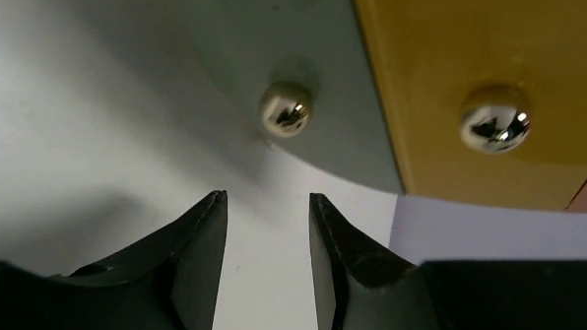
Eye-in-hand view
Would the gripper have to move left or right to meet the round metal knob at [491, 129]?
Right.
